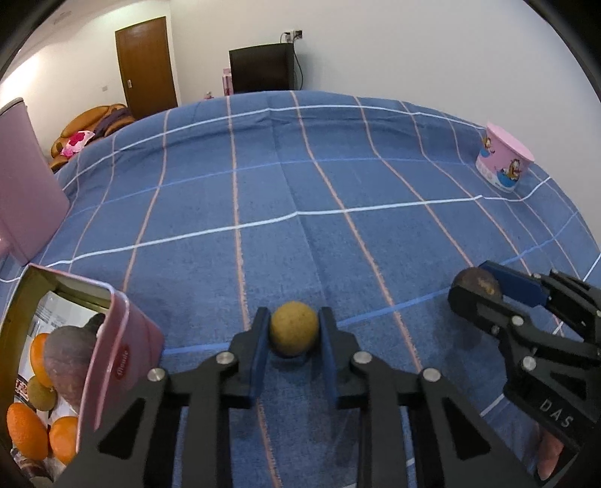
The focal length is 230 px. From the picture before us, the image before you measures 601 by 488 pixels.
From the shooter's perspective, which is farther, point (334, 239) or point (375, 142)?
point (375, 142)

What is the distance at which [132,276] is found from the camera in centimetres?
14.3

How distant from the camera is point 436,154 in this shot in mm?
279

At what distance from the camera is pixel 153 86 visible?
2481 millimetres

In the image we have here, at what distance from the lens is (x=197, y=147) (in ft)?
0.794

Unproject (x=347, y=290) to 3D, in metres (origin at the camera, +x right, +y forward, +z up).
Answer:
(0.033, 0.139, -0.021)

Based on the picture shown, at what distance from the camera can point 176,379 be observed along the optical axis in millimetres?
68

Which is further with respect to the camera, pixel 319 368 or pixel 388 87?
pixel 388 87

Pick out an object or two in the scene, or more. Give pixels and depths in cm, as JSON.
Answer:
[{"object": "pink tin", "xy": [124, 349], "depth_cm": 7.9}, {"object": "blue checked cloth", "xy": [301, 188], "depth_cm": 20.7}, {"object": "small yellow-brown fruit", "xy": [293, 333], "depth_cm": 10.3}]

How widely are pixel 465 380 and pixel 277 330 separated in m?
0.120

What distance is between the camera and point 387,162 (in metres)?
0.250

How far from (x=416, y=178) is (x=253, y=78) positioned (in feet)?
5.686

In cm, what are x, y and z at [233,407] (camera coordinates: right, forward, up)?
(-2.1, 6.6, -5.3)

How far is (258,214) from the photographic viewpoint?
7.20 inches

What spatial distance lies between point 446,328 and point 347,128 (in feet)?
0.856

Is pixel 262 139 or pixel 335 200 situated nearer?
pixel 335 200

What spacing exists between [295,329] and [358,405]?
0.047 metres

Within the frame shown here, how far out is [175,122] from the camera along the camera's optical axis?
236mm
